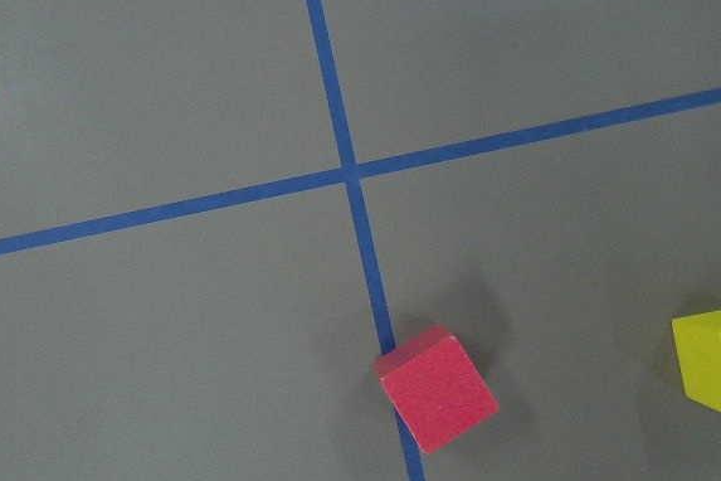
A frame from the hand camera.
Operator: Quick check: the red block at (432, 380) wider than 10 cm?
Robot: No
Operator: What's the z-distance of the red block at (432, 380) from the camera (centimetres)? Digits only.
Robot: 34.0
